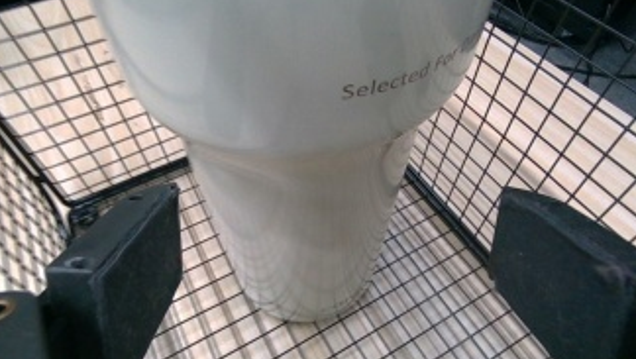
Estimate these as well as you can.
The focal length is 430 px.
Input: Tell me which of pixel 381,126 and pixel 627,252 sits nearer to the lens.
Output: Pixel 627,252
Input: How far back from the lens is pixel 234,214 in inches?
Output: 5.5in
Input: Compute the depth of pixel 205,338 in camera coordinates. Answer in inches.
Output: 8.4in
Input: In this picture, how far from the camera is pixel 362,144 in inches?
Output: 3.9in
